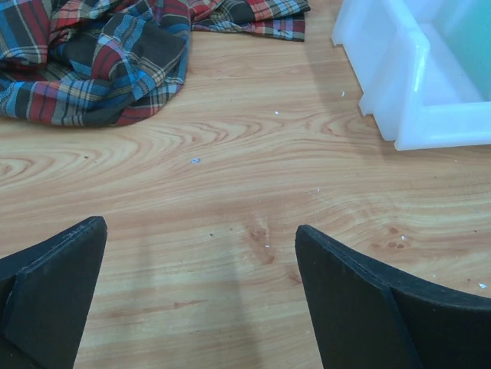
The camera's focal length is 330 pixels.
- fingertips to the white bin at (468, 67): 30.4 cm.
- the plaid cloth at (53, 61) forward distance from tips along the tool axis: 19.5 cm.
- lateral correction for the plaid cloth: Left.
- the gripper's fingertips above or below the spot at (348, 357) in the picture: Above.
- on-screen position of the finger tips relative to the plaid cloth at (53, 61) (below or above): Below.
